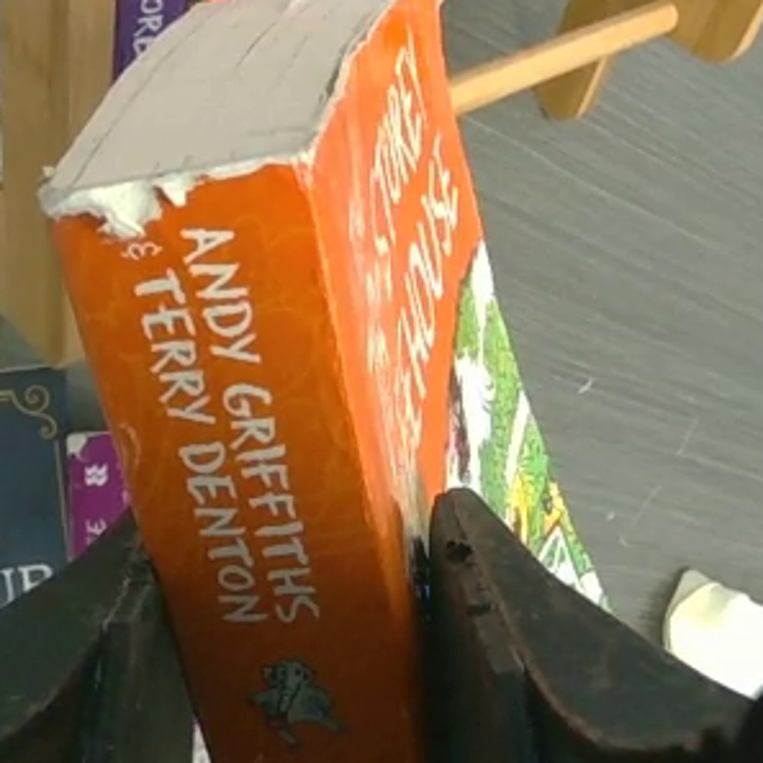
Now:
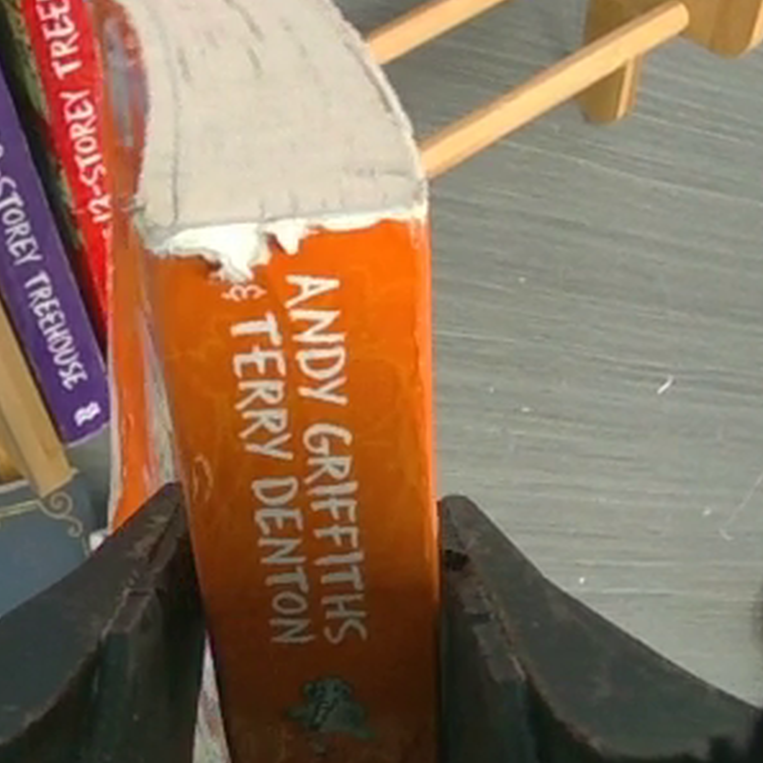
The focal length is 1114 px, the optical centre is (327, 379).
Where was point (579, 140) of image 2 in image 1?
[535, 133]
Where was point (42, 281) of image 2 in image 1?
hidden
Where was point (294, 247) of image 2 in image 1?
moved
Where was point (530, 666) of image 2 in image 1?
on the gripper
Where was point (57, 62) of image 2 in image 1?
out of view
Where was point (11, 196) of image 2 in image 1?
out of view
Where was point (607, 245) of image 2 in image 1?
[549, 240]
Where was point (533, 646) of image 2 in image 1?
on the gripper
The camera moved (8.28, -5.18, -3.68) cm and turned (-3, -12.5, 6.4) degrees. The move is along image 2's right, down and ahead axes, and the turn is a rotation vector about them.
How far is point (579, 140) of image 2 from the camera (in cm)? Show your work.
In image 1: (535, 133)
Lens distortion: small
Without the rotation = (535, 133) rotated by (3, 12.5, -6.4) degrees = (771, 15)
Shift in x = 771 - 579 = 192 px
Pixels from centre = 771 - 327 = 444 px
Depth = (focal length * move right - pixels from centre * move ahead) / shift = (1114 * 8.28 - 444 * (-3.68)) / 192 = (9223.92 - (-1633.92)) / 192 = 10857.84 / 192 = 56.6 cm
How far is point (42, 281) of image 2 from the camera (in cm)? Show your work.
In image 1: hidden, so can't triangulate
Estimated depth ≈ 29.5 cm
